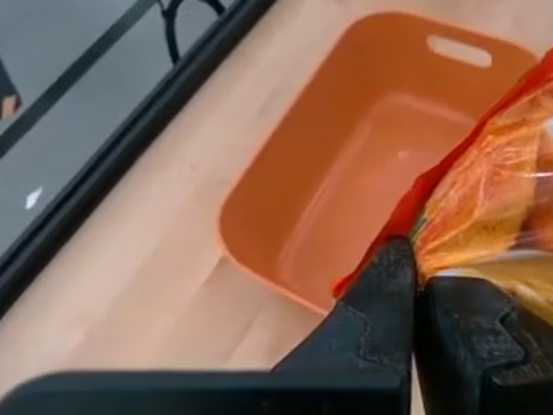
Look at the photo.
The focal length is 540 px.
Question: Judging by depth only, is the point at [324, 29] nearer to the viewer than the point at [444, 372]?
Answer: Nope

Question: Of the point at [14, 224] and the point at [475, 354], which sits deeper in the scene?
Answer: point at [14, 224]

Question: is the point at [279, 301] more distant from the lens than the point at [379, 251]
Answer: Yep

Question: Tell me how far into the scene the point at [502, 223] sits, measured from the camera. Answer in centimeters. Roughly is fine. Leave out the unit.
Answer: 9

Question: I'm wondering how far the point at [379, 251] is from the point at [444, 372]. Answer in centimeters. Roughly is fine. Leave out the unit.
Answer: 3

